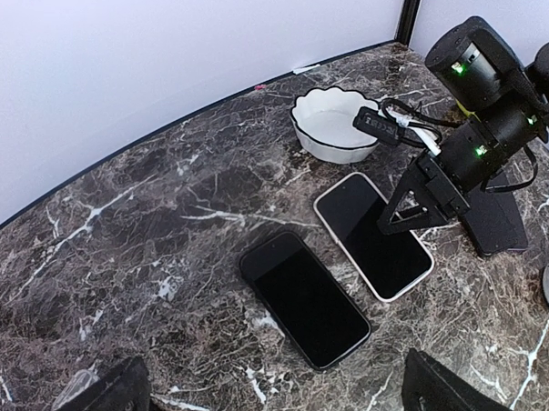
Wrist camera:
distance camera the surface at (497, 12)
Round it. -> About 18in.
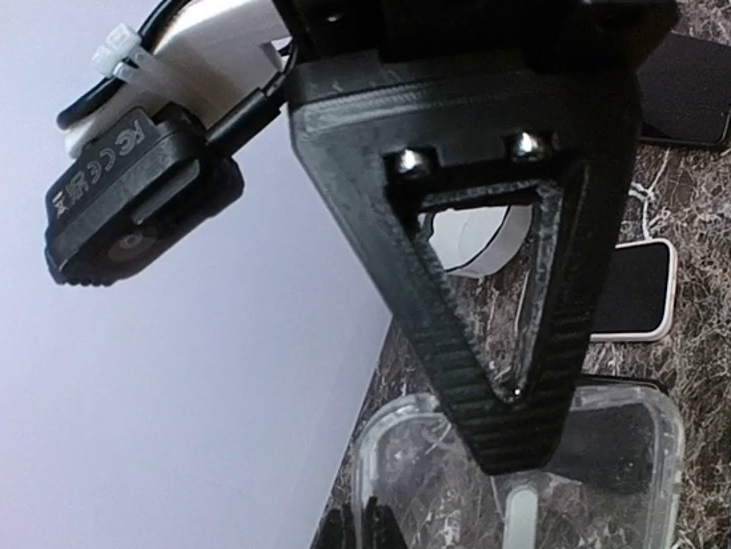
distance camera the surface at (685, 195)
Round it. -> About 11in.
